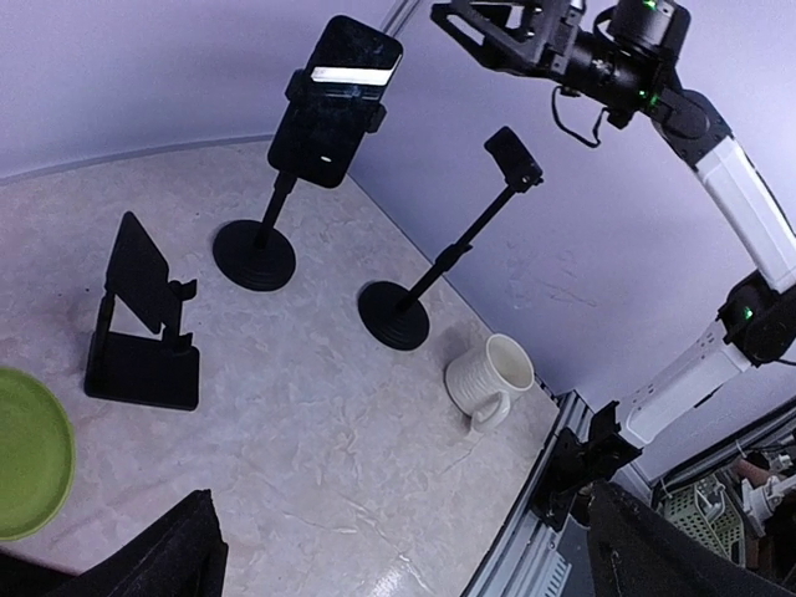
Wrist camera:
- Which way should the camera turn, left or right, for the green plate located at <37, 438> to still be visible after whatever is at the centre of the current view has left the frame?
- left
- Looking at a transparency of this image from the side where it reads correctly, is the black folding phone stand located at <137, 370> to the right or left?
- left
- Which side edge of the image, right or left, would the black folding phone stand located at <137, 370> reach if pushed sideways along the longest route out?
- right
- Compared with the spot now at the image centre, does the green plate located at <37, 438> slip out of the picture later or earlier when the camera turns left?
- later
